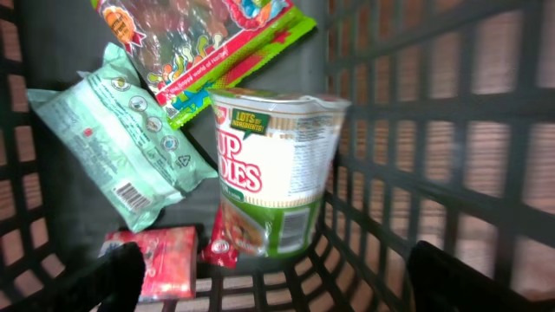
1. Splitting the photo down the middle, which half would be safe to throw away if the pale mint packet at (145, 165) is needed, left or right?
right
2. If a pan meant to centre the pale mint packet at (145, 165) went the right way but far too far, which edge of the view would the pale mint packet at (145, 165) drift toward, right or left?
right
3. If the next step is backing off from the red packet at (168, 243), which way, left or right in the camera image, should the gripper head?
right
